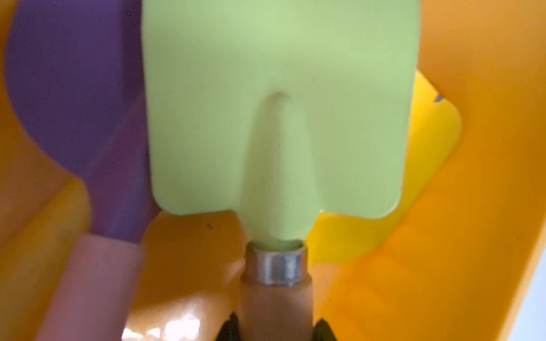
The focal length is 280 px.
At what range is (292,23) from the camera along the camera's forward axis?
0.228 ft

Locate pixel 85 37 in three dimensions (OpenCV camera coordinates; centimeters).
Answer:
(-5.4, -3.6, 8.2)

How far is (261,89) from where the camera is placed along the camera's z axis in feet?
0.234

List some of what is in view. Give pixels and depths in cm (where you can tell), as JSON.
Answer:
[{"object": "yellow blade", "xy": [430, 137]}, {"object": "purple shovel", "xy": [73, 59], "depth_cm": 8.2}]

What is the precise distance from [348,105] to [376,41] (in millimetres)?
17

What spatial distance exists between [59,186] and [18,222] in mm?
15

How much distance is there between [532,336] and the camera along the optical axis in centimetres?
22.0

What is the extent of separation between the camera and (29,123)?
8.1cm

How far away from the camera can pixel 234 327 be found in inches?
2.83

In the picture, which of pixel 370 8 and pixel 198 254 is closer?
pixel 370 8

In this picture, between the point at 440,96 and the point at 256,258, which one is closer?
the point at 256,258

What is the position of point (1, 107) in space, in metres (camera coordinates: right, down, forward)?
(-0.075, -0.016, 0.078)

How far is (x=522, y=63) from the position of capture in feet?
0.291

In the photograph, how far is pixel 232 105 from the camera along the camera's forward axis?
71 millimetres

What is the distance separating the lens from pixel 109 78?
85 millimetres

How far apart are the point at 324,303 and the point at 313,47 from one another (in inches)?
4.06

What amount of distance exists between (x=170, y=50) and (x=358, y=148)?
0.053 metres

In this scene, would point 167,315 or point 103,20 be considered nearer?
point 103,20
